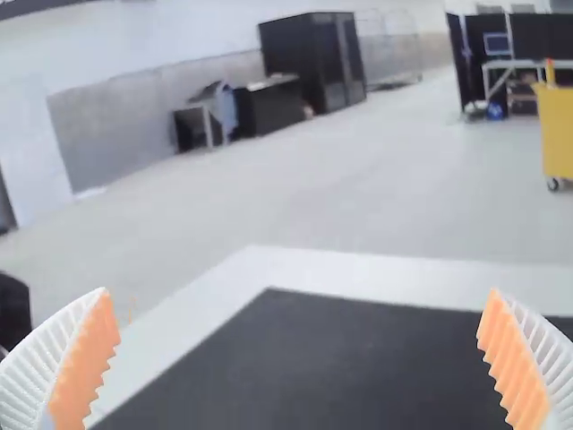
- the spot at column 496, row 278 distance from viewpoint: 1087mm
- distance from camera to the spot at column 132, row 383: 912mm
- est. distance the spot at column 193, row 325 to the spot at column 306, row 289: 292mm
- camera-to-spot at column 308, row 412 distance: 766mm
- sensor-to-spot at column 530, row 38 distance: 6576mm
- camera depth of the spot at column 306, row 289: 1214mm
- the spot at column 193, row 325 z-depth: 1124mm
